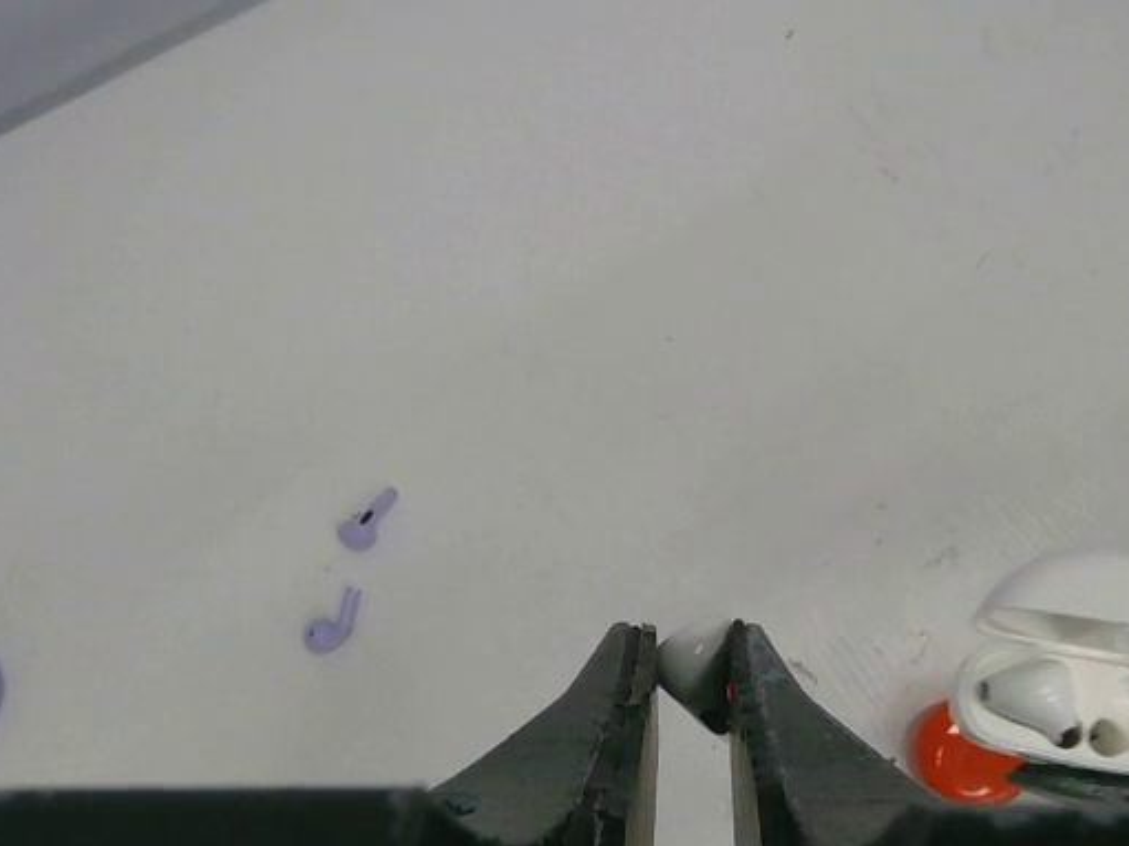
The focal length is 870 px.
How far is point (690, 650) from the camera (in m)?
0.142
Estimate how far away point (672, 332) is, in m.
0.428
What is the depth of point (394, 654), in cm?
38.7
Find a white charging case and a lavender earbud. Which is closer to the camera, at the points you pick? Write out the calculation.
White charging case: at (1119, 619), depth ≈ 15.4 cm
Lavender earbud: at (356, 531), depth ≈ 39.6 cm
Depths: 15.4 < 39.6
Closer: white charging case
